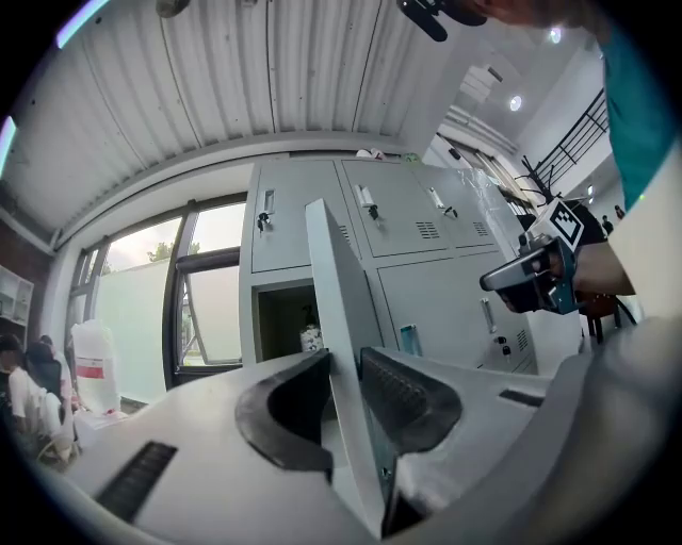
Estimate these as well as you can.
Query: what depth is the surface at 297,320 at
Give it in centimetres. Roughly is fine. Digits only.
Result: 46
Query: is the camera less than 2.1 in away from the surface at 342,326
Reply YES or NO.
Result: NO
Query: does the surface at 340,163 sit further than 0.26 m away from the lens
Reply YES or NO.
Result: YES
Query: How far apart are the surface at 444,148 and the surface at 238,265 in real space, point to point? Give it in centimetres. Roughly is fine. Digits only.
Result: 306
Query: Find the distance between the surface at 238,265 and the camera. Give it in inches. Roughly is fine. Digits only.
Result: 45
